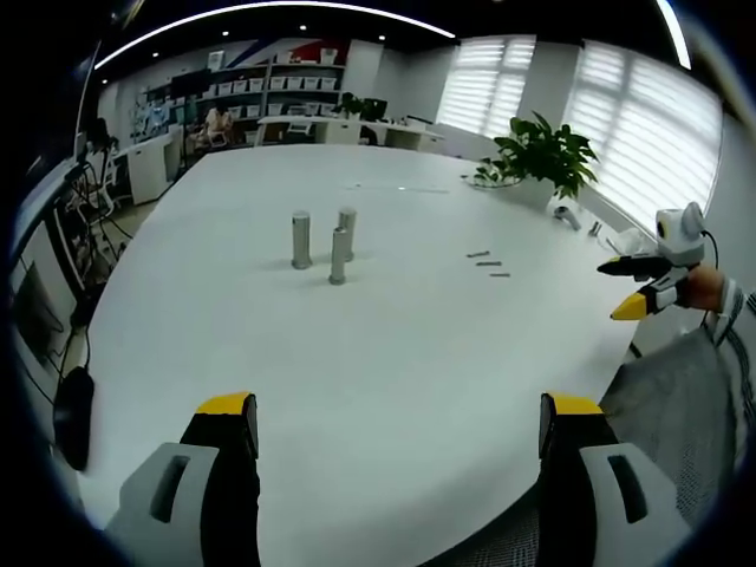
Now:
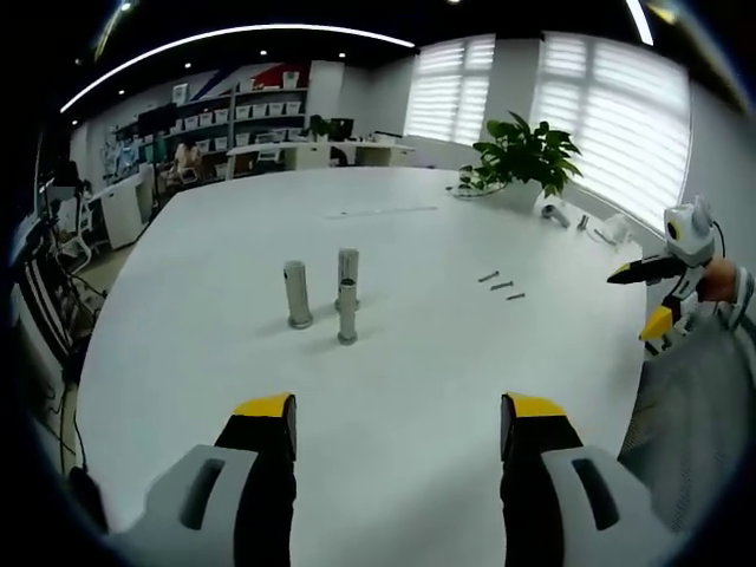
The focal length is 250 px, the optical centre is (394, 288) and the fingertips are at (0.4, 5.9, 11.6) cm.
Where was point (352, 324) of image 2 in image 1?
[342, 268]
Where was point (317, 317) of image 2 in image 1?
[315, 262]
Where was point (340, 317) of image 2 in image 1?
[332, 261]
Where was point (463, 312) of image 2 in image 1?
[446, 278]
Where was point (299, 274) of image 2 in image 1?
[304, 225]
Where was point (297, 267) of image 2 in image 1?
[303, 218]
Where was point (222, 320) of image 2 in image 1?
[234, 258]
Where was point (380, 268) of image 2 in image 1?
[381, 233]
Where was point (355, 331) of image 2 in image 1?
[343, 275]
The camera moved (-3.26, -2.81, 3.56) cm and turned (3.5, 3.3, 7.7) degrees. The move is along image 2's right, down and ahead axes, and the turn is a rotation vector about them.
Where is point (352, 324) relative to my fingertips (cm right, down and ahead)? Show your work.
Same point in image 1: (342, 268)
Lens distortion: small
Without the rotation = (342, 268) rotated by (-3.5, -3.3, -7.7) degrees = (326, 291)
Disparity in y = 291 - 324 = -33 px
Pixels from centre = 291 - 288 = 3 px
Depth = (focal length * move down - pixels from centre * move ahead) / disparity = (250 * (-2.81) - 3 * 3.56) / (-33) = (-702.5 - 10.68) / (-33) = -713.18 / (-33) = 21.6 cm
Right of the camera = (x - centre x) * depth / focal length = (352 - 394) * 21.6 / 250 = -3.6 cm
Down from the camera = (y - centre y) * depth / focal length = (324 - 288) * 21.6 / 250 = 3.1 cm
Offset = (right, down, depth) - fingertips = (-3.6, 3.1, 21.6) - (0.4, 5.9, 11.6) = (-4.0, -2.8, 10.0) cm
Between the fingers? no
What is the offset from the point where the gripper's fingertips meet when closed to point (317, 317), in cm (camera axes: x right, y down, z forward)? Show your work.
Same point in image 1: (315, 262)
Lens distortion: small
Without the rotation = (315, 262) rotated by (-3.5, -3.3, -7.7) degrees = (297, 289)
Disparity in y = 289 - 317 = -28 px
Pixels from centre = 289 - 288 = 1 px
Depth = (focal length * move down - pixels from centre * move ahead) / disparity = (250 * (-2.81) - 1 * 3.56) / (-28) = (-702.5 - 3.56) / (-28) = -706.06 / (-28) = 25.2 cm
Right of the camera ~ -8.1 cm
Down from the camera ~ 3.0 cm
Offset = (right, down, depth) - fingertips = (-8.1, 3.0, 25.2) - (0.4, 5.9, 11.6) = (-8.5, -2.9, 13.6) cm
Between the fingers? no
